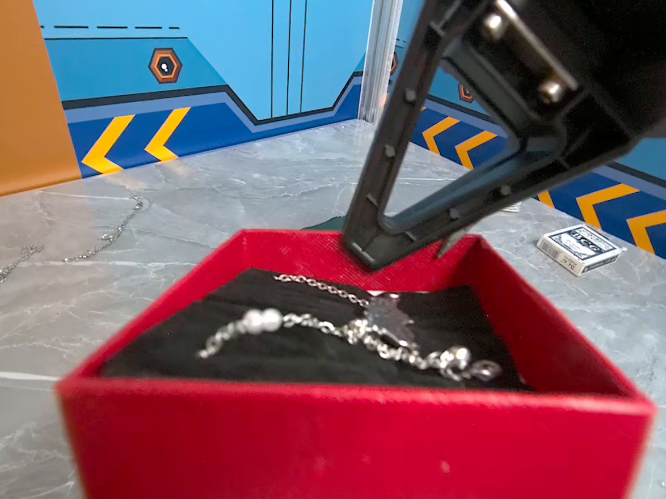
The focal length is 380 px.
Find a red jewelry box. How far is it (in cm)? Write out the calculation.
Location: (176, 498)
Edge pixels: (57, 386), (653, 417)
Size in the image = sqrt((653 - 57)^2 + (417 - 386)^2) = 597 px
Actual size: about 8.0 cm
Distance from the camera = focal length * actual size / size in the image = 380 * 8.0 / 597 = 5.1 cm
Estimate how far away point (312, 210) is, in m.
0.51
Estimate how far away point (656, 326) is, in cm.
42.8
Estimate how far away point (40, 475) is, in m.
0.23
